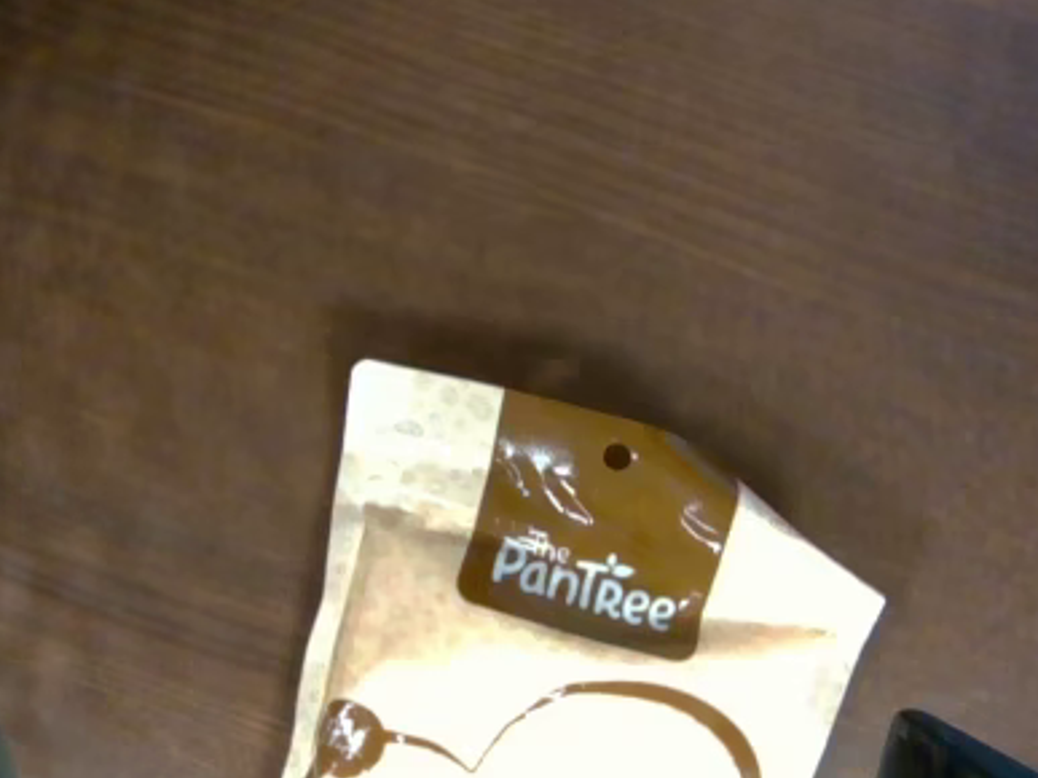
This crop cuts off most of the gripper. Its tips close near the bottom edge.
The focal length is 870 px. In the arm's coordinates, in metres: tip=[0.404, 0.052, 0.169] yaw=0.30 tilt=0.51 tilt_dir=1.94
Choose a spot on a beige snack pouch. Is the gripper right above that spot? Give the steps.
Beige snack pouch: at (586, 645)
Where the gripper would land: (468, 602)
Offset right in the picture ≈ 0.033 m
Offset up in the picture ≈ -0.011 m
Picture right, in the arm's axes = (cos(yaw), sin(yaw)) = (cos(0.30), sin(0.30)) = (0.955, 0.296)
Picture up, in the arm's axes = (-sin(yaw), cos(yaw)) = (-0.296, 0.955)
Move = offset right × picture right + offset up × picture up = 0.033 × (0.955, 0.296) + (-0.011) × (-0.296, 0.955) = (0.035, -0.001) m
Goal = tip + move = (0.404, 0.052) + (0.035, -0.001) = (0.439, 0.051) m
Length of the move = √(0.035² + (-0.001)²) = 0.035 m
Lined up (within 0.02 m)? 0.035 ≥ 0.02, so no
